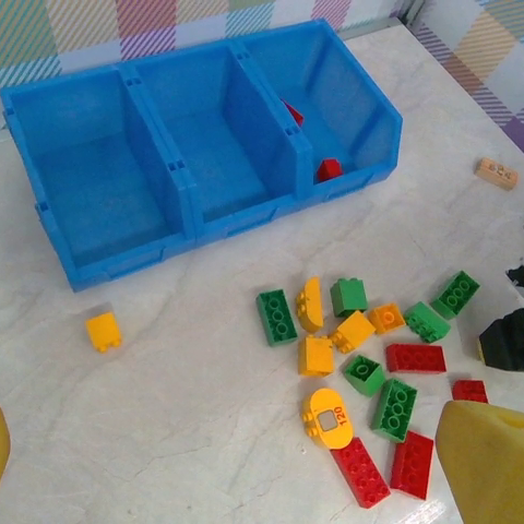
To come at the yellow brick seen at 314,349 from its side facing the gripper, should you approach it from its right or left, in the camera's view?
Left
When listing objects in order starting from the image's right edge, does the yellow brick seen at 314,349 come after or before the gripper?
Before
If the camera pans right, does the orange lego seen at 356,330 leave the frame earlier or later than whatever is at the centre right now?
Later
From the camera's own point of view, is the orange lego seen at 356,330 toward its right or left?
Right
